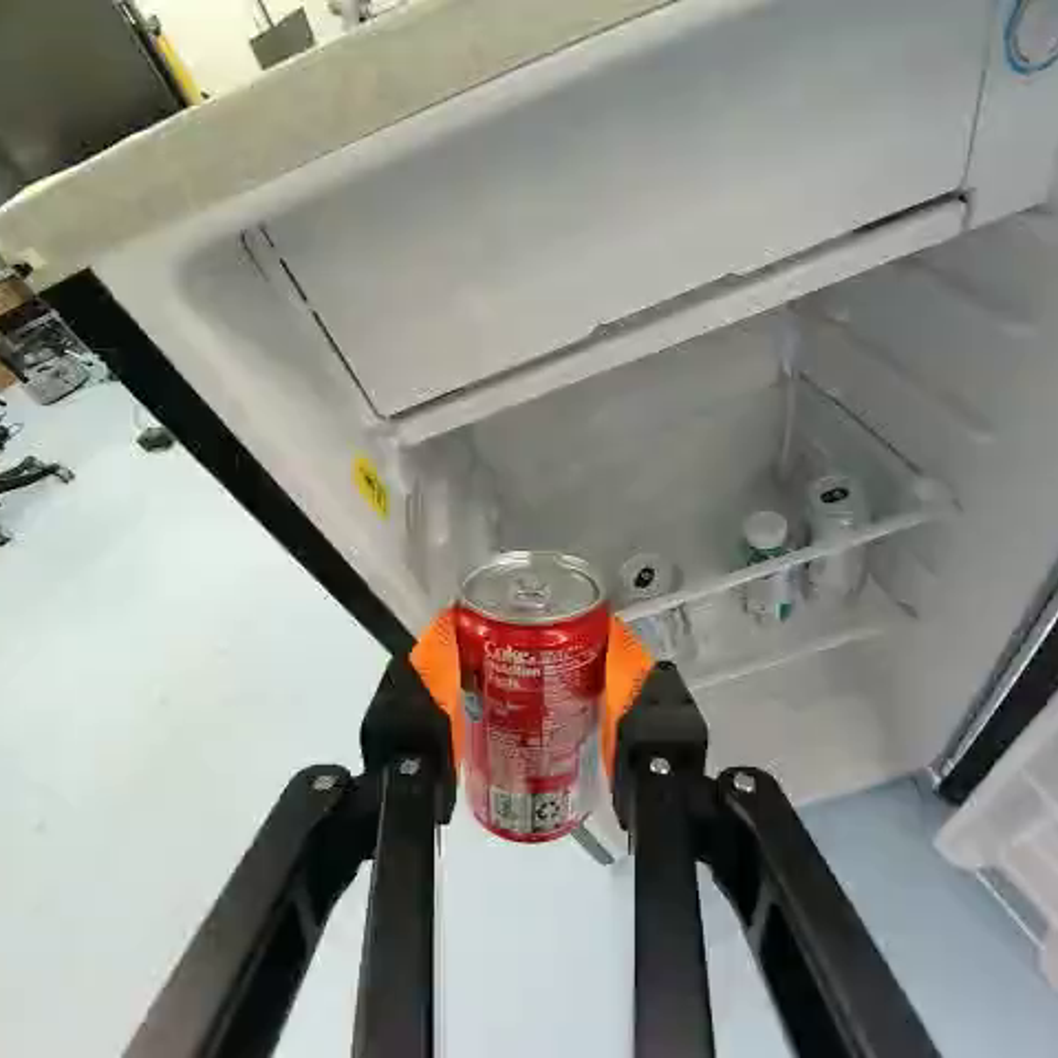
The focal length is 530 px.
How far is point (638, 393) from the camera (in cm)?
62.0
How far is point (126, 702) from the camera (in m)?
1.225
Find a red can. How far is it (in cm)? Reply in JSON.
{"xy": [534, 717], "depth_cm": 17.9}
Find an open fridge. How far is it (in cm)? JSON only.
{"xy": [695, 375], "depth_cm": 61.5}
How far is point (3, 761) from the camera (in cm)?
122.0
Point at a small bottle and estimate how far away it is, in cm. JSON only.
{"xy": [765, 569], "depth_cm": 46.0}
